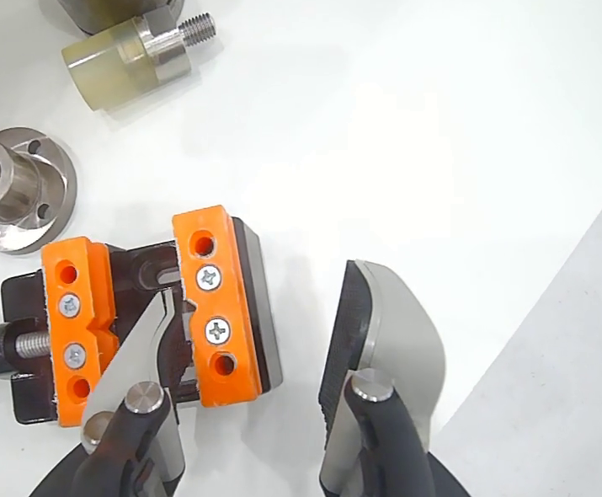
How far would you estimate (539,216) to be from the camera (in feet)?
0.51

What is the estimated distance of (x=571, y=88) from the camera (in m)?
0.16

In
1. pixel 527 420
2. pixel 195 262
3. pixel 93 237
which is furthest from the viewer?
pixel 527 420

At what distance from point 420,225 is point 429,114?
44 millimetres

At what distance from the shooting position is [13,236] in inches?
6.57

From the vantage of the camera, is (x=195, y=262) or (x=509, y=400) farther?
(x=509, y=400)

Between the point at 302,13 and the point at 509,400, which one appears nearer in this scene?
the point at 302,13

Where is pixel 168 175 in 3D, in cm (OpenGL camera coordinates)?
(-5.7, 2.9, -17.7)

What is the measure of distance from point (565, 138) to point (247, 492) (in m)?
0.18

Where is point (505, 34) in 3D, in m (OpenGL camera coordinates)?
(0.080, 0.082, -0.171)

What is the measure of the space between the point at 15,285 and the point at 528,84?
0.21m

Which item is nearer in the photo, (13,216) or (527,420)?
(13,216)

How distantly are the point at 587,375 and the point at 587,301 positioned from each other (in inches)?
4.90

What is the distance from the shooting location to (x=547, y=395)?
0.73 m

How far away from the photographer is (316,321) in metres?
0.16

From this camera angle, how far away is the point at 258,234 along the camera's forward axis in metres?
0.17

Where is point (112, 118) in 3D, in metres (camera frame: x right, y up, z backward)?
(-0.086, 0.058, -0.184)

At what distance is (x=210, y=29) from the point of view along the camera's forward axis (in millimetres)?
165

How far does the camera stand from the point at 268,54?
0.598 feet

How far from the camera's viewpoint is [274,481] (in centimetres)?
15.4

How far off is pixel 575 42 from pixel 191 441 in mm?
216

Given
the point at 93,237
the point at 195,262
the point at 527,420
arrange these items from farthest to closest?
the point at 527,420
the point at 93,237
the point at 195,262

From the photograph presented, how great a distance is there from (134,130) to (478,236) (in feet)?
0.49
